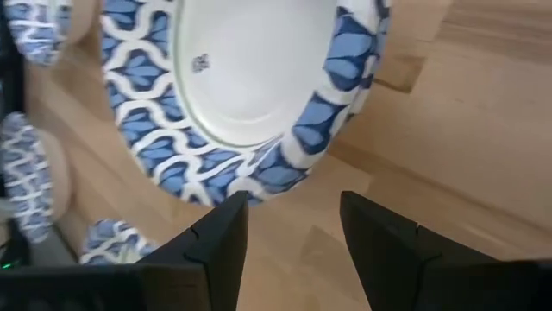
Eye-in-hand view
Point (x=155, y=116) — depth in millimetres? Digits only. 181
dist point (x=90, y=194) to point (x=415, y=100) in millimetres? Digits only. 389
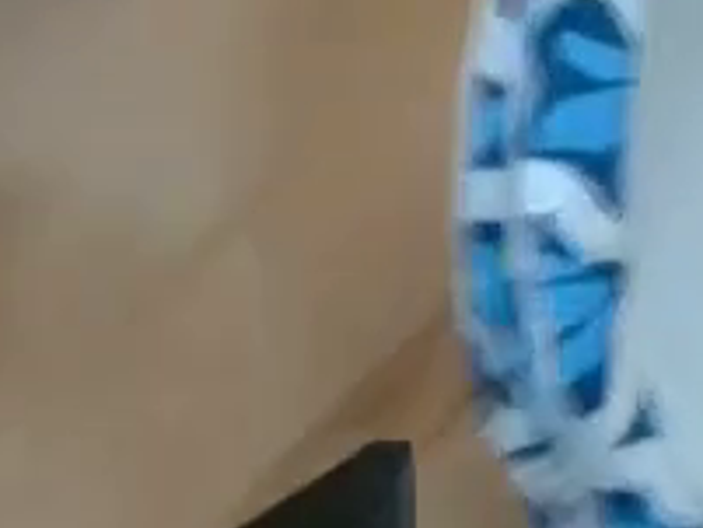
Point (x=204, y=159) — depth in millimetres? Digits only. 181
dist point (x=526, y=176) to point (x=204, y=159) in millimetres? Digits only. 67
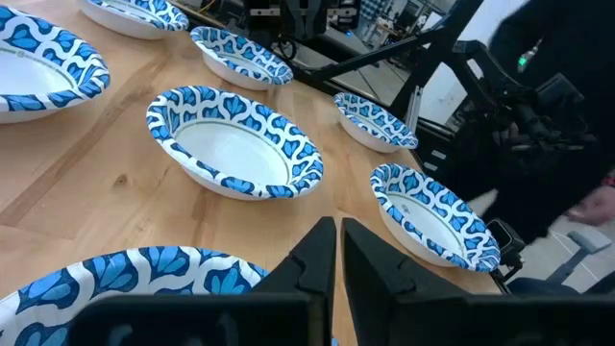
Point (x=61, y=50) — depth in millimetres? Digits only. 330
dist point (x=34, y=239) to point (x=61, y=50) in millimetres? Digits only. 246
